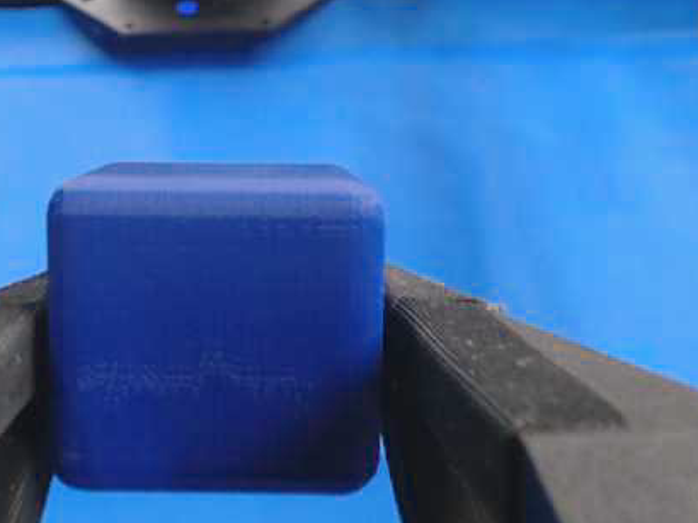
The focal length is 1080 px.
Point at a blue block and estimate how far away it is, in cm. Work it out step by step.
Position in the image: (213, 329)
Endpoints: (48, 328), (382, 328)
Size in pixels = 382 - 48 = 334 px
Physical size ~ 4.2 cm
Distance from the camera = focal length * physical size / size in pixels = 1080 * 4.2 / 334 = 13.6 cm
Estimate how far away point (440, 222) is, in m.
0.54
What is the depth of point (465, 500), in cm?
12.9
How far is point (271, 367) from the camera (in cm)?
13.7
